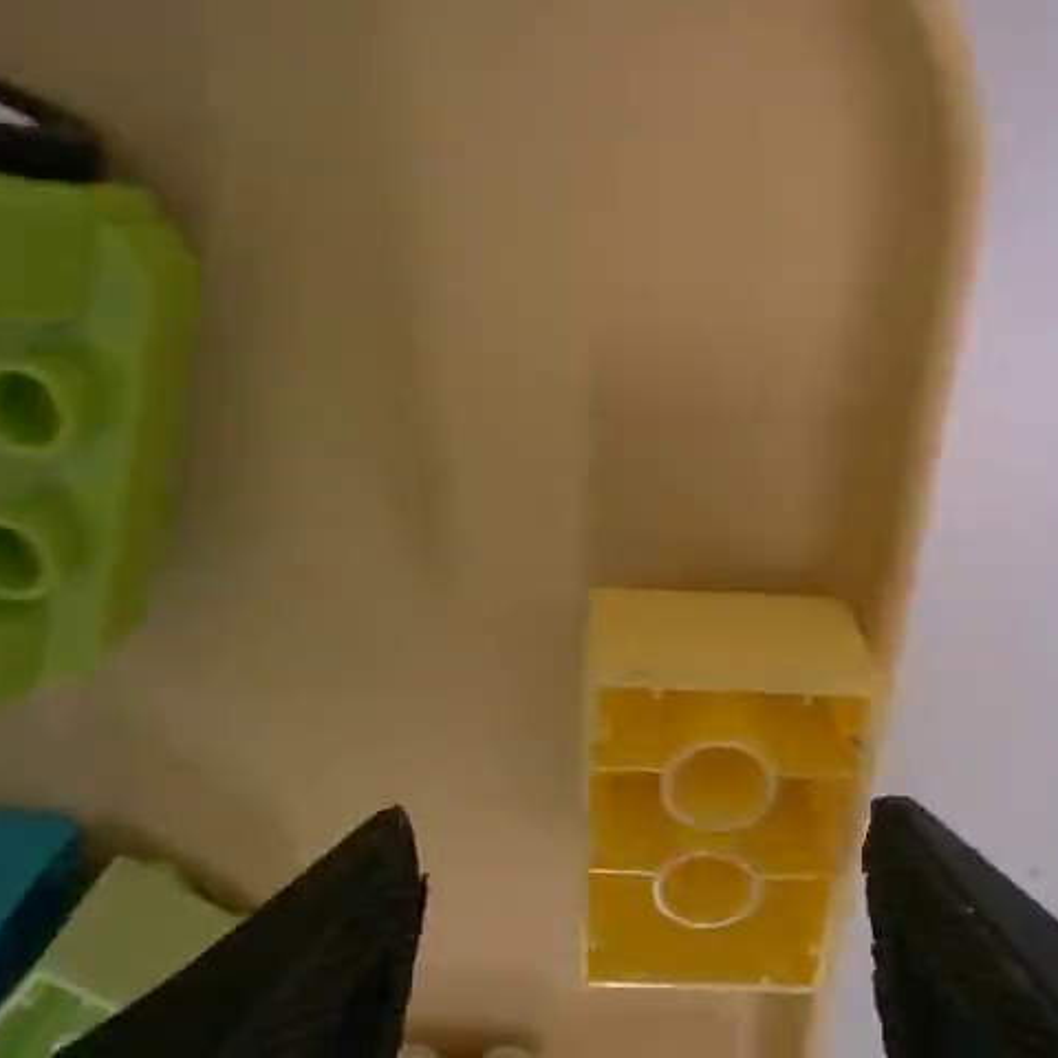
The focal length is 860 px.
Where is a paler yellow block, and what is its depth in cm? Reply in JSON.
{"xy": [728, 699], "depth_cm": 9.5}
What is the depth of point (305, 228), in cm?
9.2
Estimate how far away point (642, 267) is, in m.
0.094
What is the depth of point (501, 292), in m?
0.095
